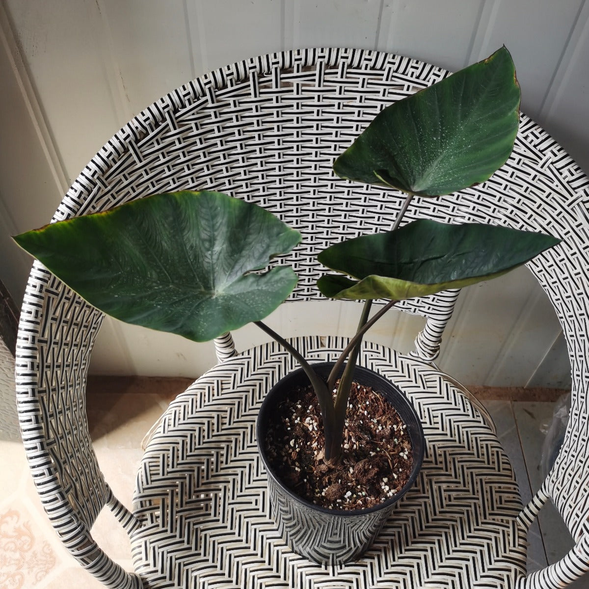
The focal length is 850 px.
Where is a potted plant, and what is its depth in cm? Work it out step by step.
Position in the image: (241, 241)
Opposite edges: (196, 340), (518, 121)
Apparent size = √((518 - 196)² + (340 - 121)²) = 389 px
Actual size ≈ 33.2 cm
Depth = focal length × actual size / apparent size = 850 × 33.2 / 389 = 72.5 cm
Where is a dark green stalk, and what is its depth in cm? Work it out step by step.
Position in the image: (351, 364)
Opposite edges: (326, 459), (410, 192)
Apparent size = √((410 - 326)² + (459 - 192)²) = 280 px
Actual size ≈ 26.3 cm
Depth = focal length × actual size / apparent size = 850 × 26.3 / 280 = 79.8 cm
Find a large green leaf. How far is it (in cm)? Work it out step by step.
Position in the image: (173, 262)
Opposite edges: (14, 238), (295, 274)
Apparent size = √((295 - 14)² + (274 - 238)²) = 283 px
Actual size ≈ 22.8 cm
Depth = focal length × actual size / apparent size = 850 × 22.8 / 283 = 68.5 cm
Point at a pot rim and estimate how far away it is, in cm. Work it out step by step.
Position in the image: (336, 511)
Opposite edges: (255, 433), (421, 464)
Apparent size = √((421 - 255)² + (464 - 433)²) = 169 px
Actual size ≈ 16.3 cm
Depth = focal length × actual size / apparent size = 850 × 16.3 / 169 = 82.0 cm
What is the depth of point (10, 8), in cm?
94.2
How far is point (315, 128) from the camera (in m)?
0.931
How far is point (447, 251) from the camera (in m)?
0.739
